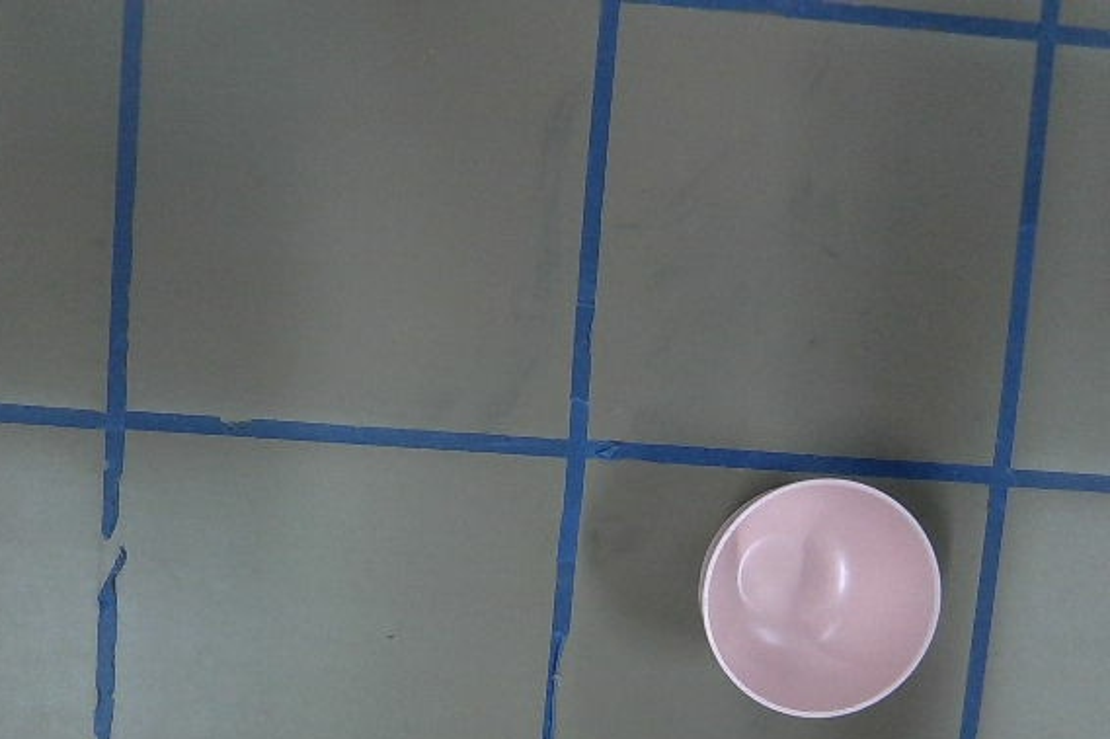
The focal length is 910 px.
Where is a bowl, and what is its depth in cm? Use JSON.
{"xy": [822, 576], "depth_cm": 49.4}
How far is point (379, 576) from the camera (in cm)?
48.5
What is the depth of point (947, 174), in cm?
47.8
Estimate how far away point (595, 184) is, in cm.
47.0
